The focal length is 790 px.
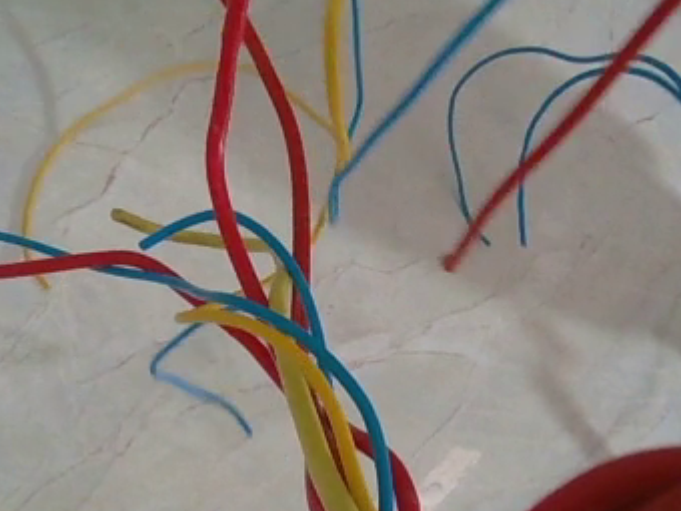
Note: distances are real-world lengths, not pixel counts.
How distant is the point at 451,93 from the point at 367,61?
0.038m

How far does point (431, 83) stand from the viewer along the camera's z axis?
32.5 centimetres

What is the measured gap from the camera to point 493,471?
0.973 ft

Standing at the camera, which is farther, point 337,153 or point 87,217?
point 337,153

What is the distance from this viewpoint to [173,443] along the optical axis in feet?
0.838

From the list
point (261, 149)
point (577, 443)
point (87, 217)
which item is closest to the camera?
point (87, 217)

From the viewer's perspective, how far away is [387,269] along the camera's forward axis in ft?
0.981

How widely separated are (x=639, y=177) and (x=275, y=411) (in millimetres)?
203

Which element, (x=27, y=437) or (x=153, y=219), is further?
(x=153, y=219)

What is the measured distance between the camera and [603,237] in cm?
34.2

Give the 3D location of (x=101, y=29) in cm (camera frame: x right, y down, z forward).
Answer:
(-8.0, -7.6, 27.9)

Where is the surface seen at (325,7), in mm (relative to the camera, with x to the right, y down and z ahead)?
(-5, -95, 314)

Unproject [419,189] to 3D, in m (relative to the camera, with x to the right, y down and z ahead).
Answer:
(0.031, -0.025, 0.312)

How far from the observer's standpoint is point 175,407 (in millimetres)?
258

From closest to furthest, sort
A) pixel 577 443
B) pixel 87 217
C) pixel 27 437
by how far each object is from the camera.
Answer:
1. pixel 27 437
2. pixel 87 217
3. pixel 577 443

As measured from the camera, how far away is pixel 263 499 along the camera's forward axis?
26.2 cm

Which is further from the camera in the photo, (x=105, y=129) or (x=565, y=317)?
(x=565, y=317)

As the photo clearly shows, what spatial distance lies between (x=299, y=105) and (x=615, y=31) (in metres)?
0.167

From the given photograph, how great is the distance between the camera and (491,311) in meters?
0.312

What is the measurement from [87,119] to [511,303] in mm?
172

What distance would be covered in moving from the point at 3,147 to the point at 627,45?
272 millimetres

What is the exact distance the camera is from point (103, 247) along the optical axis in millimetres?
262

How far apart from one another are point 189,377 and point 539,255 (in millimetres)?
154
